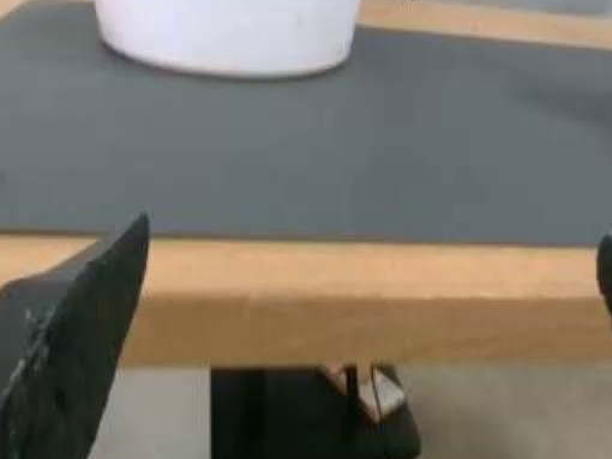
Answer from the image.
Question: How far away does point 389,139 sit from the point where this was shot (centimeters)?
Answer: Close to 34.9 centimeters.

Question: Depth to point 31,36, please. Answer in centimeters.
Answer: 45.8 centimeters or so.

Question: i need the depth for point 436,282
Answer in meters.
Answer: I'd estimate 0.242 meters.

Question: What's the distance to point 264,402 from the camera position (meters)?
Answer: About 1.315 meters.

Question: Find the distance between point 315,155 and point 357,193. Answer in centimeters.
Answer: It comes to 4.2 centimeters.

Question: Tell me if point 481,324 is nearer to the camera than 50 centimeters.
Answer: yes

